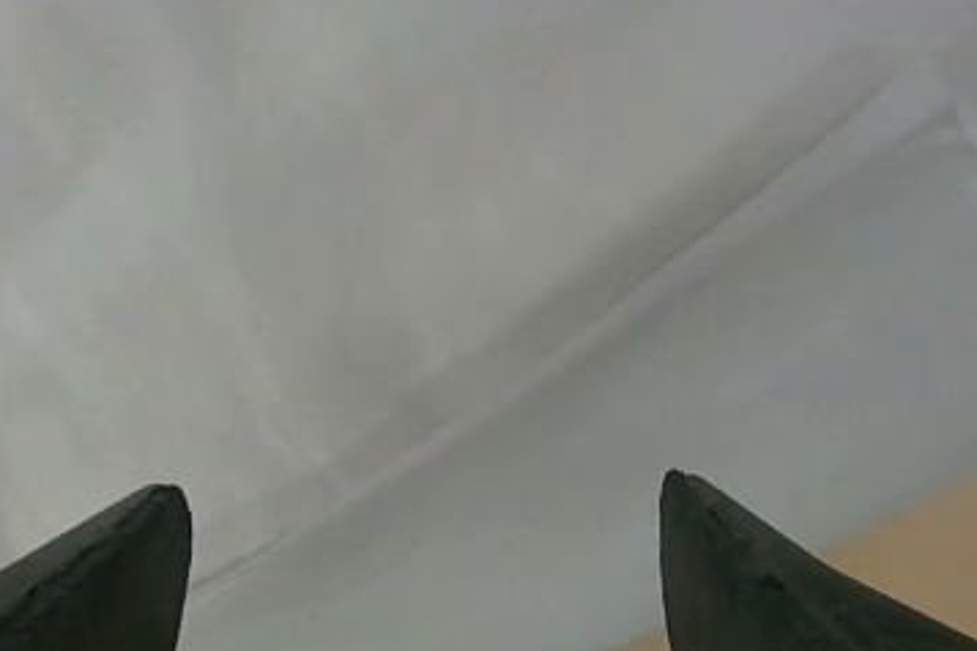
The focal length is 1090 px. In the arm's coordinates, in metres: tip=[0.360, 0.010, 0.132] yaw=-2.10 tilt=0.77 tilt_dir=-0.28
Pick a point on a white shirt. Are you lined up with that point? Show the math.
White shirt: pixel (403, 195)
Spot straight below the gripper: (543, 390)
Gap right in the image ~ -0.031 m
Gap up in the image ~ 0.045 m
Image right, in the arm's axes = (cos(yaw), sin(yaw)) = (cos(-2.10), sin(-2.10)) = (-0.505, -0.863)
Image up, in the arm's axes = (-sin(yaw), cos(yaw)) = (0.863, -0.505)
Move = gap right * image right + gap up * image up = -0.031 * (-0.505, -0.863) + 0.045 * (0.863, -0.505) = (0.054, 0.004) m
New position = tip + move = (0.360, 0.010) + (0.054, 0.004) = (0.414, 0.014) m
Distance to move = sqrt(0.054**2 + 0.004**2) = 0.054 m
Lined up (within 0.02 m)? 0.054 >= 0.02, so no
